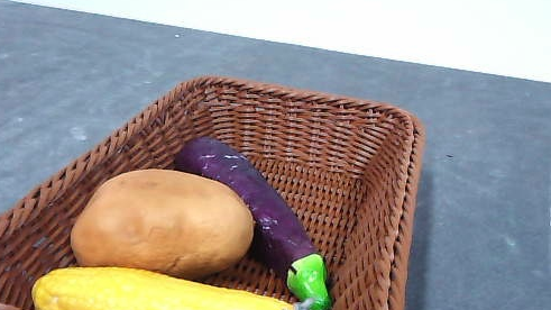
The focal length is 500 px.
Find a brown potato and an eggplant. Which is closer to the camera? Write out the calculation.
Brown potato: pixel (181, 225), depth ≈ 25.1 cm
Eggplant: pixel (283, 247), depth ≈ 28.3 cm
Compare the depths: 25.1 < 28.3
Closer to the camera: brown potato
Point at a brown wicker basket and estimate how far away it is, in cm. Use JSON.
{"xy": [340, 157], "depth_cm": 40.1}
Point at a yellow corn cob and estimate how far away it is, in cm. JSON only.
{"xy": [136, 303], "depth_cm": 22.4}
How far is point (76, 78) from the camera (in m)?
0.545
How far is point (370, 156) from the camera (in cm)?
38.6
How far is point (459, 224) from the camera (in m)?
0.388
